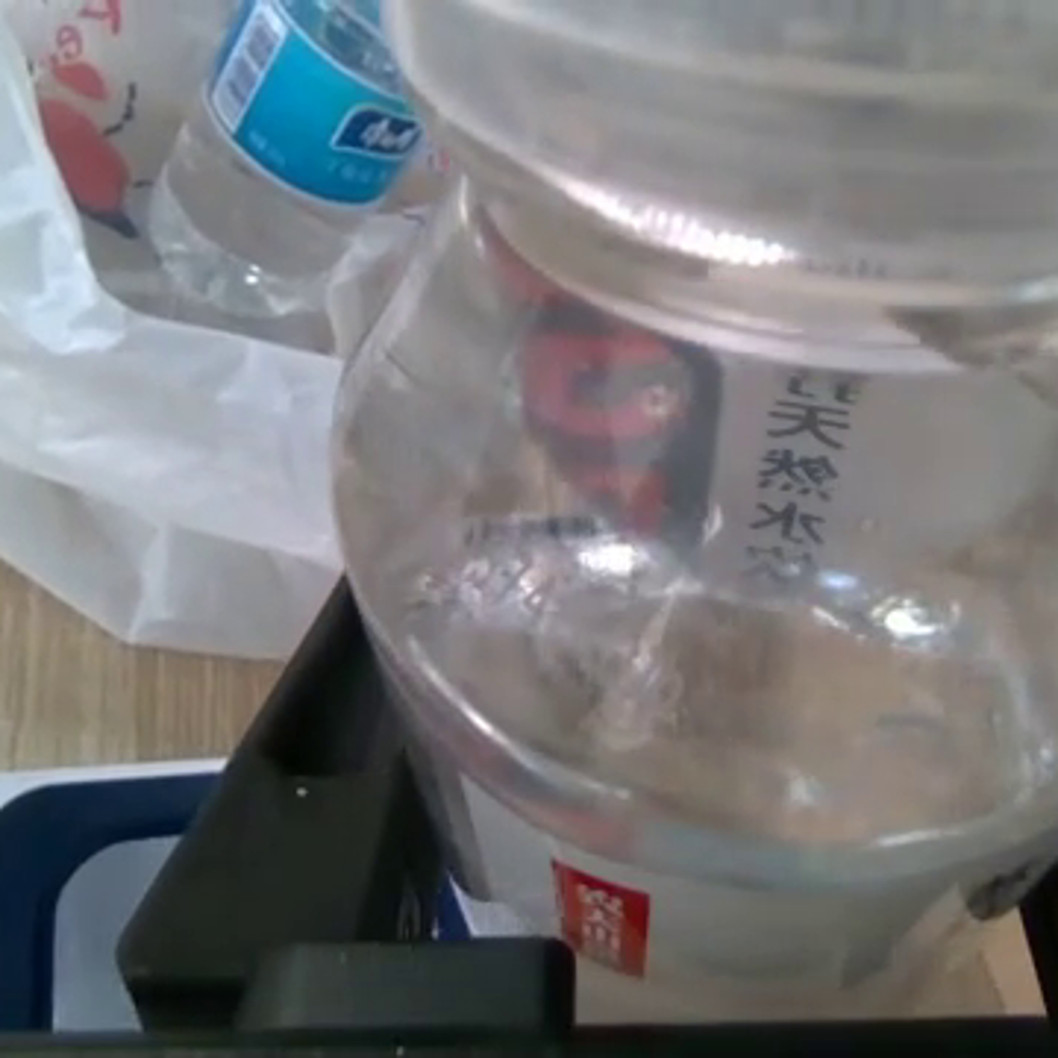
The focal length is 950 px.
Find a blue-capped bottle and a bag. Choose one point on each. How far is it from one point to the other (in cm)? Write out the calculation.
Blue-capped bottle: pixel (298, 142), depth ≈ 26.6 cm
Bag: pixel (101, 430), depth ≈ 19.5 cm
Difference in the image plane ≈ 9.0 cm
Depth difference = 26.6 - 19.5 = 7.1 cm
Total distance = sqrt(difference in the image plane^2 + depth difference^2) = sqrt(9.0^2 + 7.1^2) = 11.5 cm
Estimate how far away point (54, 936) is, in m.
0.15
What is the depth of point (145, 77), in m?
0.31
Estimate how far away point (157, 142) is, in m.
0.31
